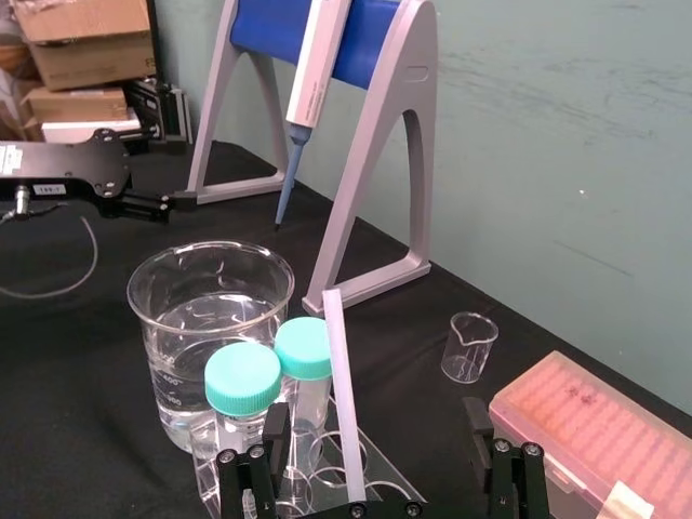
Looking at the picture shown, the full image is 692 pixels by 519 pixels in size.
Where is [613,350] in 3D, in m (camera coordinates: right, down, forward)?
(0.405, 0.130, 0.649)

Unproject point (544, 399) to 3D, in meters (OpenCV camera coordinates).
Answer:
(0.132, 0.091, 0.289)

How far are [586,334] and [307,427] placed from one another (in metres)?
0.602

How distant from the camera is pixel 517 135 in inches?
25.96

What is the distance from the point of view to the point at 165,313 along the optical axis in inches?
10.66

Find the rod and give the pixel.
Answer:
(341, 401)

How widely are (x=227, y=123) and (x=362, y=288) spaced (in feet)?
3.776

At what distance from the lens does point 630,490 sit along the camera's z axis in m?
0.235

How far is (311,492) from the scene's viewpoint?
26.5 cm

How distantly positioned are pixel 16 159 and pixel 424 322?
0.374 metres

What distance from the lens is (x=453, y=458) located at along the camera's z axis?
30.1 cm

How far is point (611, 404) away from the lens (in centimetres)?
28.9

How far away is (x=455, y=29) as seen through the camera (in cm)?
68.3

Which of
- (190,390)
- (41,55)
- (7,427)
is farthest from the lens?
(41,55)

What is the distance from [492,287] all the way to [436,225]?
0.526 ft

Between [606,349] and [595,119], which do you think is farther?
[606,349]

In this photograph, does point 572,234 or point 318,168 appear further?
point 318,168

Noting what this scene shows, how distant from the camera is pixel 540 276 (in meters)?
0.703
